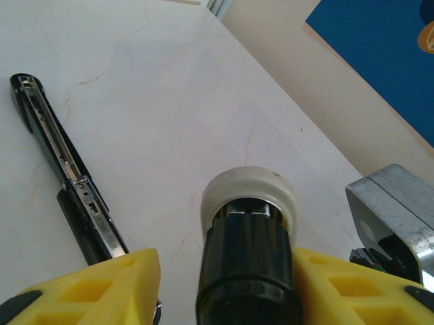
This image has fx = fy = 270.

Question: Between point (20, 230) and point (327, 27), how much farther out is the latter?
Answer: about 37.3 centimetres

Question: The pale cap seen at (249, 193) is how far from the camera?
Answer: about 9.1 centimetres

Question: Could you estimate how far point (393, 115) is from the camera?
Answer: about 56.7 centimetres

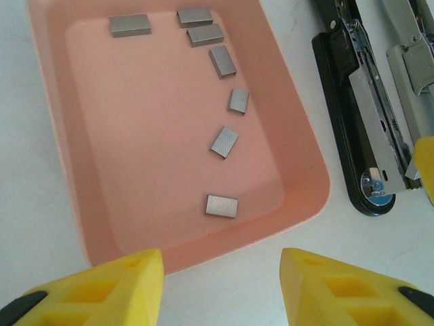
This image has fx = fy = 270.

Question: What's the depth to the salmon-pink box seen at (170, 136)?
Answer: about 17.8 centimetres

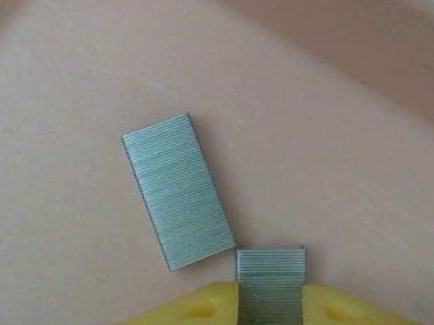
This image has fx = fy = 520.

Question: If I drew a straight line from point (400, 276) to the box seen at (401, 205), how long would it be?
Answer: about 1.4 centimetres

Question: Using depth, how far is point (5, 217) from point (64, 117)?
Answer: about 2.1 centimetres

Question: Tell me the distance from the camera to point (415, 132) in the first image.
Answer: about 55.0 centimetres

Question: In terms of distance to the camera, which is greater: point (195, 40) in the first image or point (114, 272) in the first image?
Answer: point (195, 40) in the first image

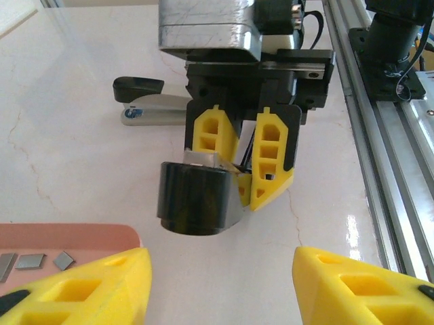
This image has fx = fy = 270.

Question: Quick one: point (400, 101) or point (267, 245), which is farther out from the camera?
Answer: point (400, 101)

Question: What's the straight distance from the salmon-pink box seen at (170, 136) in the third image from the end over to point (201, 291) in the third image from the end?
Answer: about 10.0 centimetres

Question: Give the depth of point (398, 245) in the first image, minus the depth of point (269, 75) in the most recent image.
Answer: -6.6 centimetres

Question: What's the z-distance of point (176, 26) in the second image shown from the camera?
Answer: about 19.9 centimetres

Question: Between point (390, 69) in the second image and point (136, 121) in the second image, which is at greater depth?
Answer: point (390, 69) in the second image

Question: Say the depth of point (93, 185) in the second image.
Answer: about 15.3 centimetres

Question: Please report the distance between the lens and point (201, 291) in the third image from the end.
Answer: about 16.1 centimetres

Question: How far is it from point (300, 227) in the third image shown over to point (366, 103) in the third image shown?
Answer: about 2.7 centimetres

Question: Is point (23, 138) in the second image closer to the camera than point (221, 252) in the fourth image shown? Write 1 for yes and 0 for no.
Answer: 1

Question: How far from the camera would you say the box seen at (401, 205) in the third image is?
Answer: about 9.8 centimetres

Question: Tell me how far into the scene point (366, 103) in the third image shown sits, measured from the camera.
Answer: about 9.8 centimetres

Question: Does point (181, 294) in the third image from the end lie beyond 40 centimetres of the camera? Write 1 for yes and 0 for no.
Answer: 0

